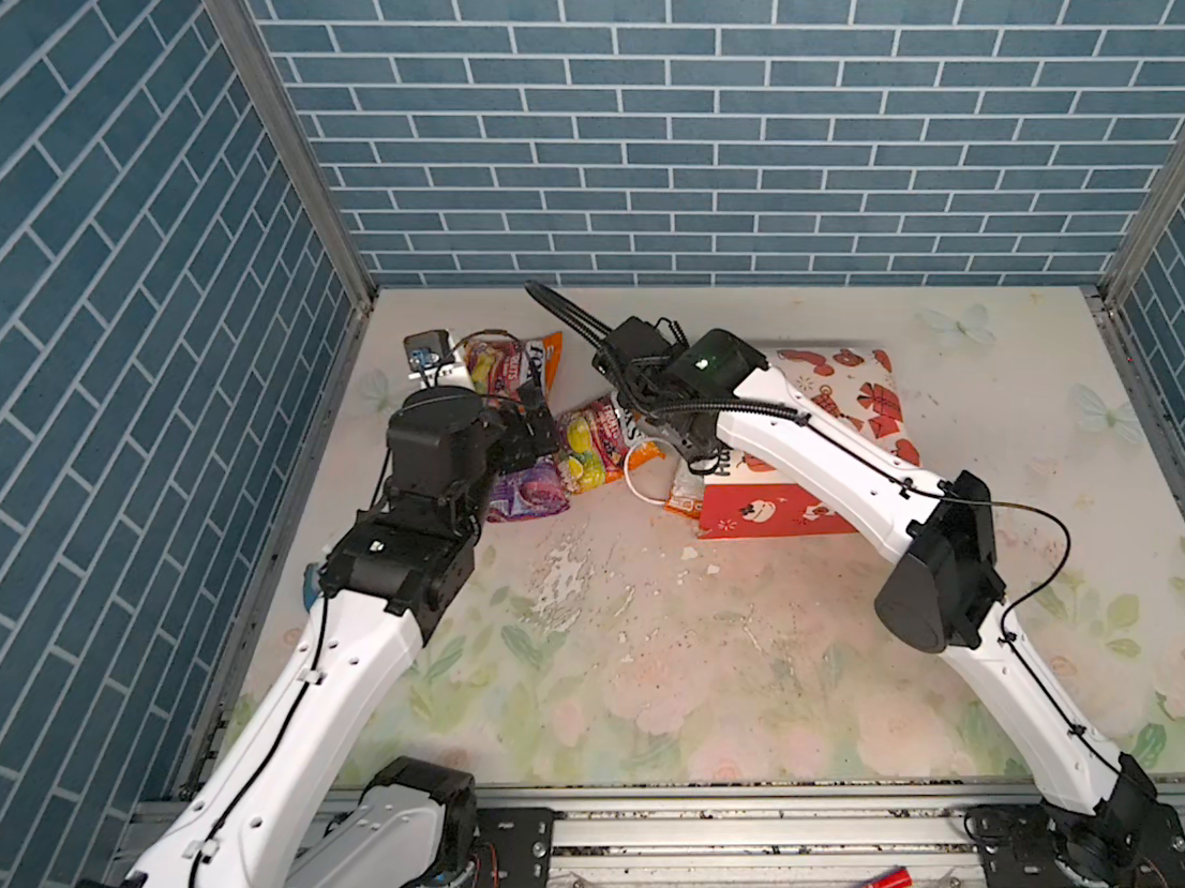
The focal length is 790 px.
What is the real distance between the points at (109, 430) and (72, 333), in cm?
10.0
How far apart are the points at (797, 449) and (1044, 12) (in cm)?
67.2
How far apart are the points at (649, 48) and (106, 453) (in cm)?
72.3
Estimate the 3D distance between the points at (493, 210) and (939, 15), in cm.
66.8
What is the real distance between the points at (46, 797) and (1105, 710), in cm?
100.3
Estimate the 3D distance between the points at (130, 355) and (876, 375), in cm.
80.5
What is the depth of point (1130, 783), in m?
0.661
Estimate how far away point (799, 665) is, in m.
0.871
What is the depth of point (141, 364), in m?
0.789
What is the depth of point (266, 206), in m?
1.034
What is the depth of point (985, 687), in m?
0.637
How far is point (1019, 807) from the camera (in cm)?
77.2
